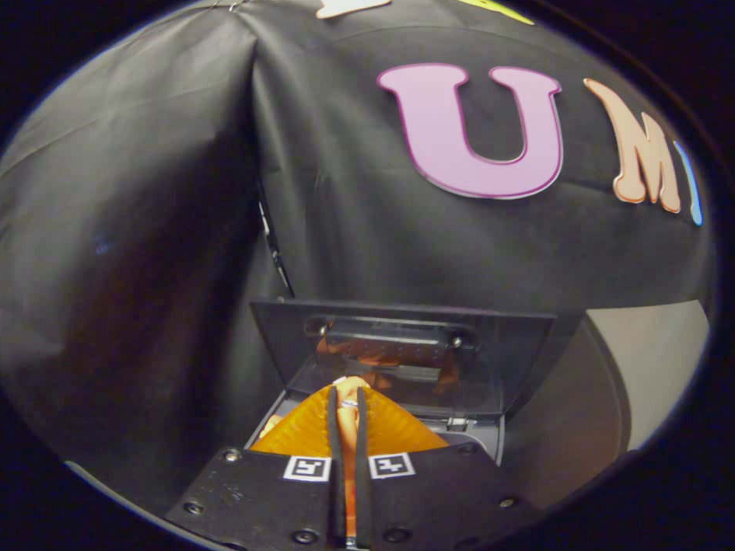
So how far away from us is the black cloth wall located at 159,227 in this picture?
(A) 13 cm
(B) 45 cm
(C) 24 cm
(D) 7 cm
C
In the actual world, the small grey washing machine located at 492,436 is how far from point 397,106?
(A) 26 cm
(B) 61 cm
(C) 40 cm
B
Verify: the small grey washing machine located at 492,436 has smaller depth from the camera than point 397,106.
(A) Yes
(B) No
A
